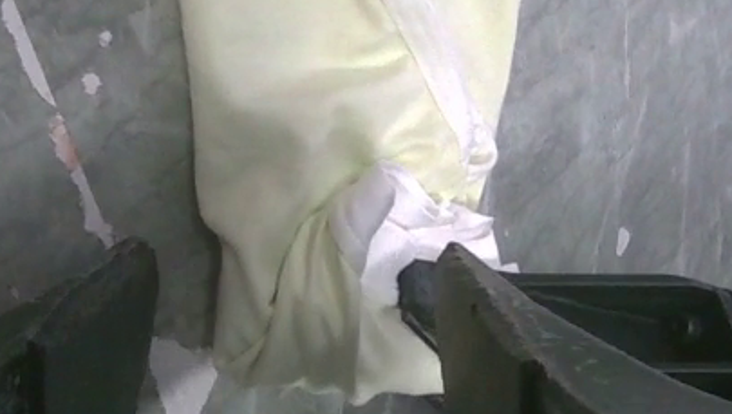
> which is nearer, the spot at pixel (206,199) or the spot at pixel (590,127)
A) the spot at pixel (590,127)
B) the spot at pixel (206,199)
B)
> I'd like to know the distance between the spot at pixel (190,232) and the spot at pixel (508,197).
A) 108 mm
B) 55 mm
A)
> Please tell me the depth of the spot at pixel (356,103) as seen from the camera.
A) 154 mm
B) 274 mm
A)
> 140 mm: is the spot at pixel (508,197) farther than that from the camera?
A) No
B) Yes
B)
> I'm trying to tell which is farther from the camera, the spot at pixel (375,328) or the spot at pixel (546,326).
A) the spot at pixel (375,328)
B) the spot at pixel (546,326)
A)
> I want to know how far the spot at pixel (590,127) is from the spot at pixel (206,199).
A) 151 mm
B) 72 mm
A)
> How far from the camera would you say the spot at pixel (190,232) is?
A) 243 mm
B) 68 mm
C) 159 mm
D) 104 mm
C)
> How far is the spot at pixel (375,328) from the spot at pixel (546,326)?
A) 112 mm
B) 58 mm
B)
